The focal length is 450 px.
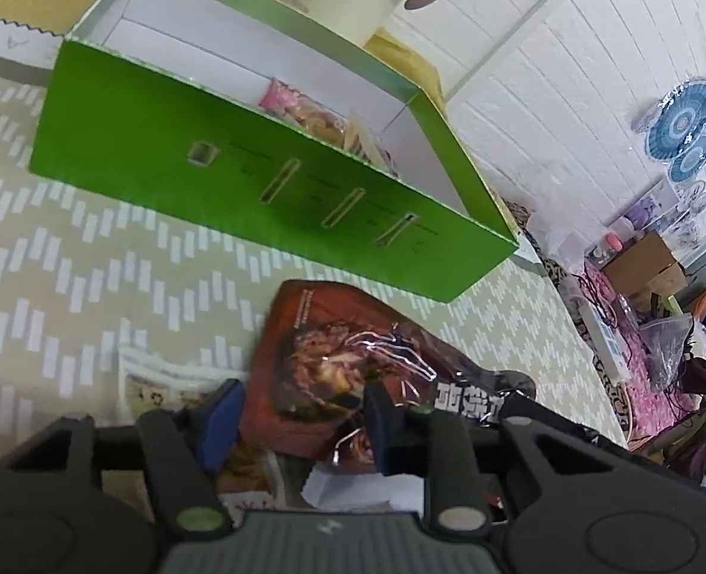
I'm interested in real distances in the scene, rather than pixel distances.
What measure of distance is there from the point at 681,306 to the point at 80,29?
3.07 meters

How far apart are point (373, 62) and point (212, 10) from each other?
0.15 metres

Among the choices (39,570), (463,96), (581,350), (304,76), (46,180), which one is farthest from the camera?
(463,96)

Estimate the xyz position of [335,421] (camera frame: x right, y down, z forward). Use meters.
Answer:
(-0.006, 0.047, 0.152)

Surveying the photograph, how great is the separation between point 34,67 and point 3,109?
48 mm

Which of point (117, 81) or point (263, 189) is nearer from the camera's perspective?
point (117, 81)

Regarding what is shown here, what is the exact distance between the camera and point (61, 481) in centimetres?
5.9

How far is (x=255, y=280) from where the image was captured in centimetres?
20.8

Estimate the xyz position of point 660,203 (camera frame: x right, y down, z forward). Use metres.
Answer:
(1.058, -0.280, 1.242)

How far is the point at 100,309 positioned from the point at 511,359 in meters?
0.29

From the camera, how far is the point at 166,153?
0.544 feet

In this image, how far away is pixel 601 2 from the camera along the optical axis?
0.61 m

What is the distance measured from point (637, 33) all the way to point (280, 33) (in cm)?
82.7

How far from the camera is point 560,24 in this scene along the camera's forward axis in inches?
25.59

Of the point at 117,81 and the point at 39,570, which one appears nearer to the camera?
the point at 39,570

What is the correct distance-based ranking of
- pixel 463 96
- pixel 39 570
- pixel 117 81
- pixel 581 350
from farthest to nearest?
pixel 463 96, pixel 581 350, pixel 117 81, pixel 39 570

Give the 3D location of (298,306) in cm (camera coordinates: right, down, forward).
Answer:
(-2.4, 0.9, 19.6)

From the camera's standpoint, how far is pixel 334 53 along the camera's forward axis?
1.125 ft

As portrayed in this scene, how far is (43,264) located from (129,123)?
0.210 ft

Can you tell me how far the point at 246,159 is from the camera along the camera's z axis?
178mm

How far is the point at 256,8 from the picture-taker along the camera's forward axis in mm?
294

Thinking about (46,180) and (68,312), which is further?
(46,180)

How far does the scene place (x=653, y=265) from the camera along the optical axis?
1262mm
